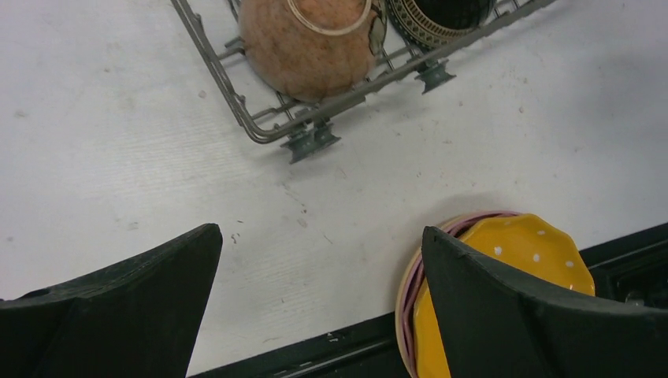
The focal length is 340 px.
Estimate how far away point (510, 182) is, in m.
0.377
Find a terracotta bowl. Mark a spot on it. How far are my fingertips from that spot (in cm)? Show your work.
Where the fingertips would meet: at (320, 232), depth: about 14.9 cm
Terracotta bowl: at (313, 39), depth: about 24.7 cm
Ahead = object depth - fingertip depth = 24.7 - 14.9 = 9.8 cm
Right of the fingertips: about -0.8 cm
Down from the fingertips: about -12.9 cm
Total distance = sqrt(ahead^2 + right^2 + down^2) = sqrt(9.8^2 + (-0.8)^2 + (-12.9)^2) = 16.2 cm
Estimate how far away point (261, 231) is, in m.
0.310
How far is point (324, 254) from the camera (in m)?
0.324
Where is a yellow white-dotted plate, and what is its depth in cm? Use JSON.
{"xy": [518, 239], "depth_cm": 31.5}
